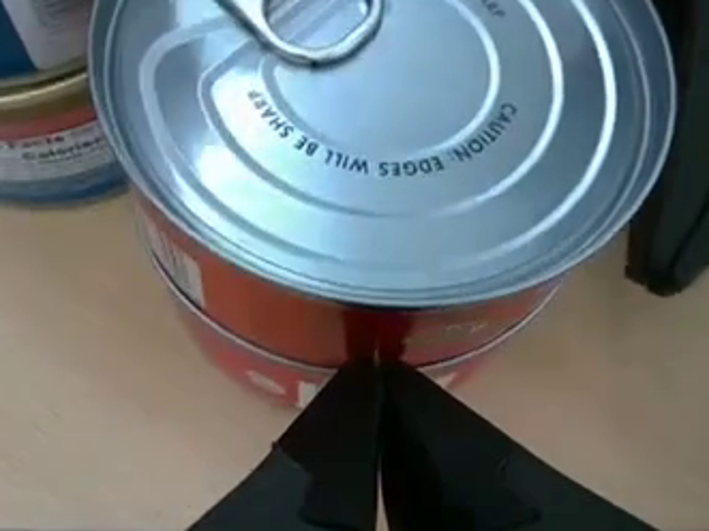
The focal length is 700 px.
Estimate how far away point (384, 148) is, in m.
0.093
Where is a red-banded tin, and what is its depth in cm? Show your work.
Position in the image: (380, 127)
Edge pixels: (112, 147), (667, 147)
Span in pixels = 667 - 112 = 555 px
Physical span ≈ 7.6 cm
Depth = focal length × physical span / span in pixels = 700 × 7.6 / 555 = 9.6 cm
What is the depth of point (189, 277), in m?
0.102
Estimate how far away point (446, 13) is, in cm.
10.2
